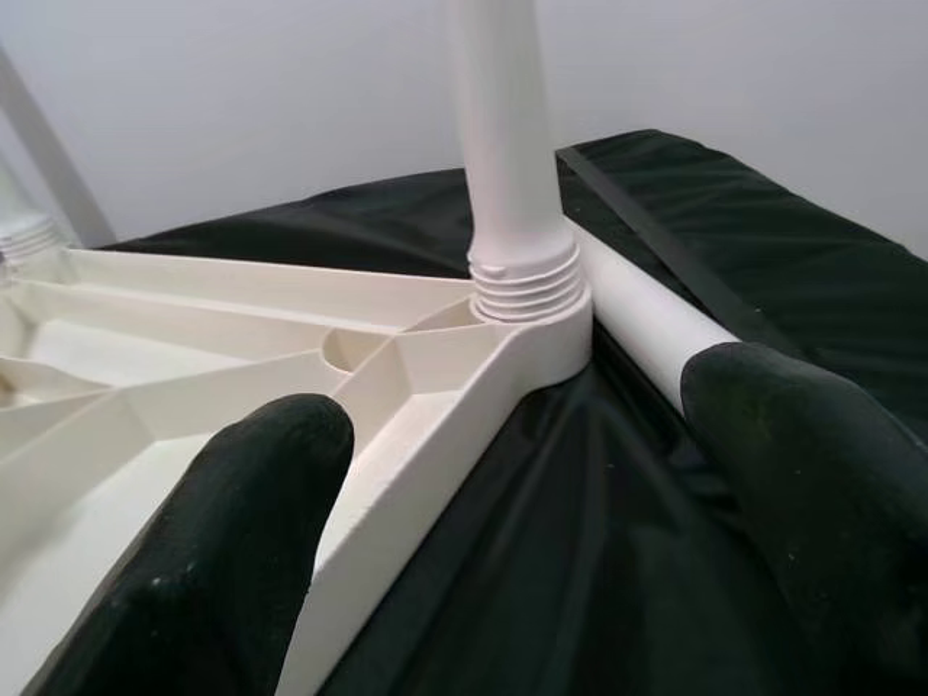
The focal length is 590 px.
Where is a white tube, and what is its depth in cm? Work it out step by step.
Position in the image: (524, 253)
Opposite edges: (465, 163), (552, 151)
Apparent span = sqrt((552 - 465)^2 + (163 - 151)^2) = 88 px
True span: about 2.9 cm
Depth = focal length * true span / apparent span = 590 * 2.9 / 88 = 19.4 cm
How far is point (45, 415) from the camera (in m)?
0.24
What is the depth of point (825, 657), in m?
0.07
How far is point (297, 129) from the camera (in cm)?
52.0
